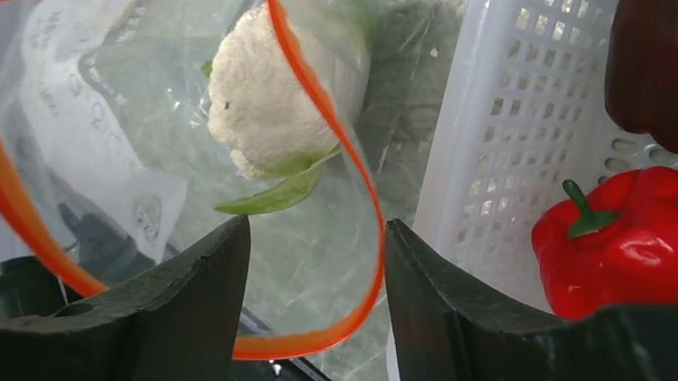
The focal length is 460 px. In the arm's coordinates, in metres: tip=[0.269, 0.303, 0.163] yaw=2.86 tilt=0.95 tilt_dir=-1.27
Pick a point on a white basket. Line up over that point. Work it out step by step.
White basket: pixel (524, 124)
Going straight down, the gripper lands at: (479, 176)
Error right in the image ≈ 0.042 m
Error up in the image ≈ 0.033 m
Image right, in the arm's axes = (cos(yaw), sin(yaw)) = (cos(2.86), sin(2.86)) = (-0.961, 0.278)
Image up, in the arm's axes = (-sin(yaw), cos(yaw)) = (-0.278, -0.961)
Move = error right × image right + error up × image up = 0.042 × (-0.961, 0.278) + 0.033 × (-0.278, -0.961) = (-0.050, -0.020) m
Target = tip + move = (0.269, 0.303) + (-0.050, -0.020) = (0.219, 0.283) m
Length of the move = √((-0.050)² + (-0.020)²) = 0.054 m
Lined up to begin with (within 0.02 m)? 0.054 ≥ 0.02, so no
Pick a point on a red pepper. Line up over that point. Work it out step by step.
Red pepper: pixel (617, 244)
Going straight down, the gripper lands at: (479, 176)
Error right in the image ≈ 0.078 m
Error up in the image ≈ -0.011 m
Image right, in the arm's axes = (cos(yaw), sin(yaw)) = (cos(2.86), sin(2.86)) = (-0.961, 0.278)
Image up, in the arm's axes = (-sin(yaw), cos(yaw)) = (-0.278, -0.961)
Move = error right × image right + error up × image up = 0.078 × (-0.961, 0.278) + (-0.011) × (-0.278, -0.961) = (-0.072, 0.032) m
Target = tip + move = (0.269, 0.303) + (-0.072, 0.032) = (0.197, 0.335) m
Length of the move = √((-0.072)² + 0.032²) = 0.079 m
Lined up to begin with (within 0.02 m)? 0.079 ≥ 0.02, so no
